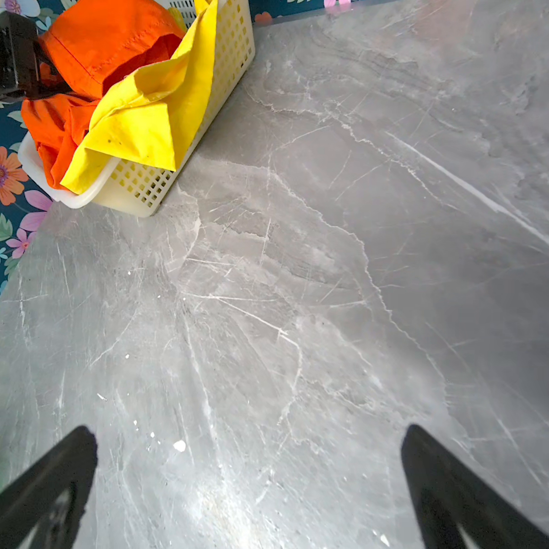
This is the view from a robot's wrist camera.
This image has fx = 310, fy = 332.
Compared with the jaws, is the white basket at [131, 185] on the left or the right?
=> Left.
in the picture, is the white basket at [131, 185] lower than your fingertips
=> No.
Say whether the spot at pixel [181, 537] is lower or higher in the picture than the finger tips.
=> Lower.
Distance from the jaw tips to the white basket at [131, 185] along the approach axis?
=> Approximately 0.309m.
